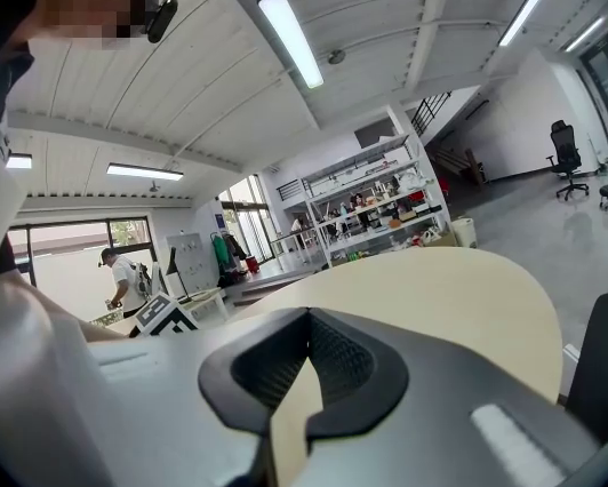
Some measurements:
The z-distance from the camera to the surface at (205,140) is 2.16 metres.
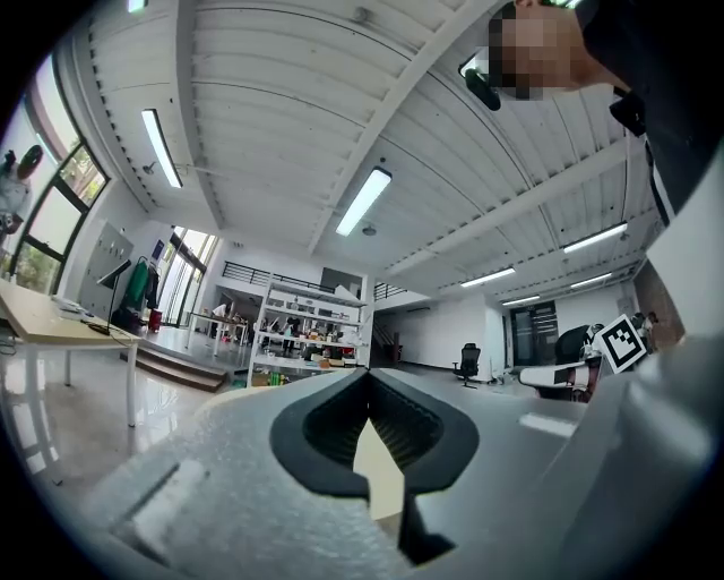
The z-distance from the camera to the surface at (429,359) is 5.40 metres.
